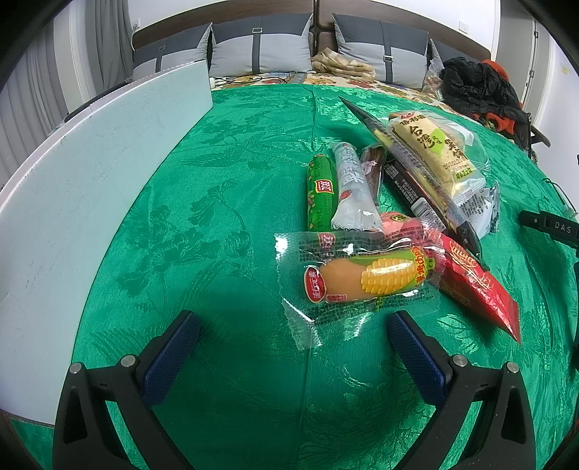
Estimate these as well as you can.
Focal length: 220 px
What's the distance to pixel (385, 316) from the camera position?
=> It's roughly 11.1 cm from the lens.
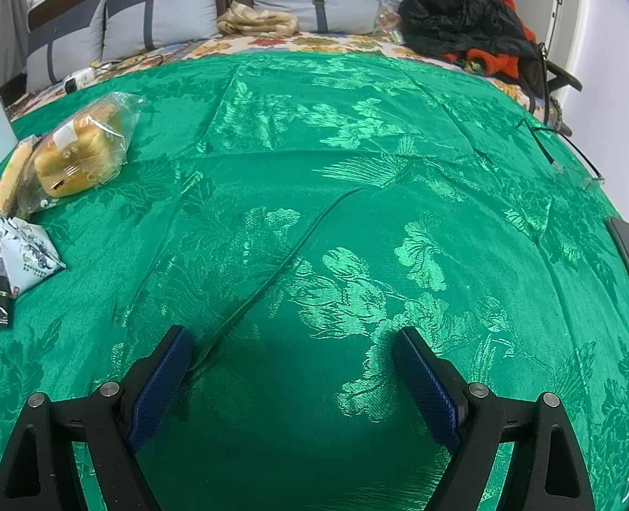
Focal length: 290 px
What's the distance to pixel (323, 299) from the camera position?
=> It's roughly 12.9 cm from the lens.
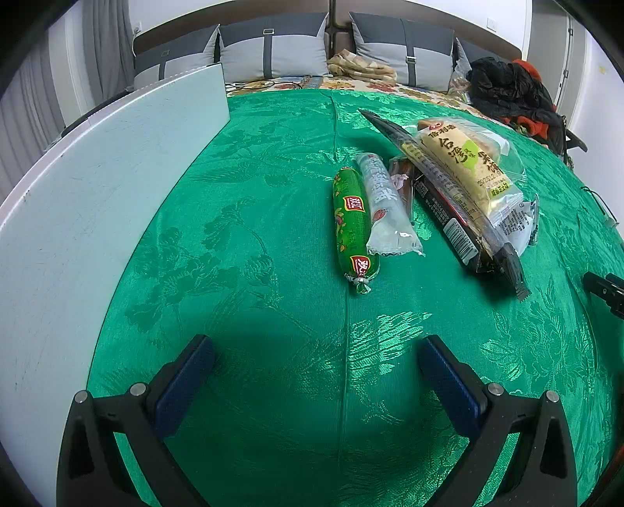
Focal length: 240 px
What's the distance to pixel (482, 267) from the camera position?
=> It's roughly 12.7 cm from the lens.
